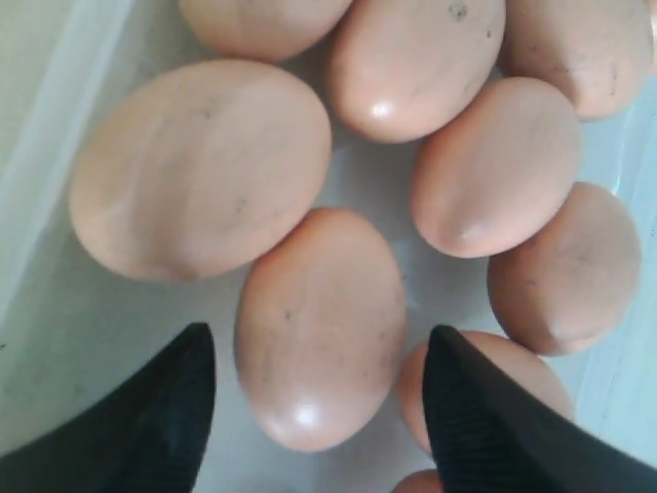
How wide is the brown egg at <203, 168> from the gripper's point of view? Reply in plain English.
=> The real-world width of the brown egg at <203, 168> is close to 0.055 metres.
What's the distance from my viewpoint to the brown egg at <203, 168>? Reply in plain English.
=> The brown egg at <203, 168> is at a depth of 0.092 metres.
